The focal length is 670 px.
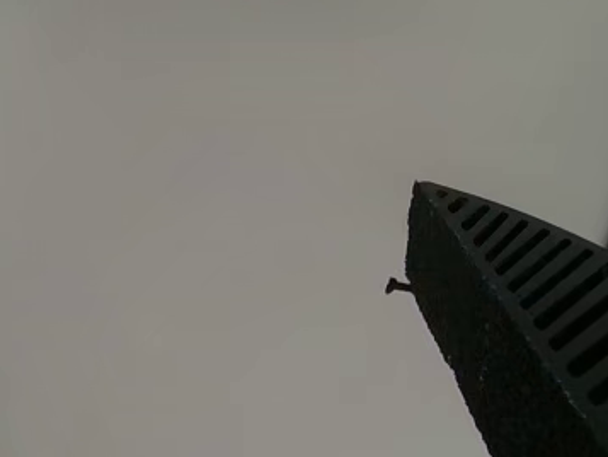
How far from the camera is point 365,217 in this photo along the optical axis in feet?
1.00

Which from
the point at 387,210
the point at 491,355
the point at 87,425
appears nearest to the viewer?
the point at 491,355

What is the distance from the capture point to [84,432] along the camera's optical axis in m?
0.28

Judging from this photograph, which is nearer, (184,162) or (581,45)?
(184,162)

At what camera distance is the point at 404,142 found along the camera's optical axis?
31.2 centimetres

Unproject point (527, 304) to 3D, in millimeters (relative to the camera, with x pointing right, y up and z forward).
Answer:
(29, -10, 91)

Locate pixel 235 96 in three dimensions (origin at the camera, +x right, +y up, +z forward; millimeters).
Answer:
(-32, 61, 305)

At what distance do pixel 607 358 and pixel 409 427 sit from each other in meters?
0.23

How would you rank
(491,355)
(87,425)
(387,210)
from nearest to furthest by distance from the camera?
(491,355) < (87,425) < (387,210)

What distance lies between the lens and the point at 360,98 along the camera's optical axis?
0.31 metres

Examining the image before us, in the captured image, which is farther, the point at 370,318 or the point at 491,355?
the point at 370,318

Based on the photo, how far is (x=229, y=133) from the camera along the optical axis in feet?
0.99

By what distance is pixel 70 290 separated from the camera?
283 mm

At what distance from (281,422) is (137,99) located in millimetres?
156

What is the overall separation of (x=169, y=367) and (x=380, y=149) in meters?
0.14

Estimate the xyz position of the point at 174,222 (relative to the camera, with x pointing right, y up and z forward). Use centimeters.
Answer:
(-5.8, 0.3, 29.3)

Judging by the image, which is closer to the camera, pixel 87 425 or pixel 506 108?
pixel 87 425

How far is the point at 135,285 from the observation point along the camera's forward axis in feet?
0.94

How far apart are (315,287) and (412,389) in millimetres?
60

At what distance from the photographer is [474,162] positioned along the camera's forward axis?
315mm

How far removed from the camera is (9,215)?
0.28 m

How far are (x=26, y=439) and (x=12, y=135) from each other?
0.435 feet

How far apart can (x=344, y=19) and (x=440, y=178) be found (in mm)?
87
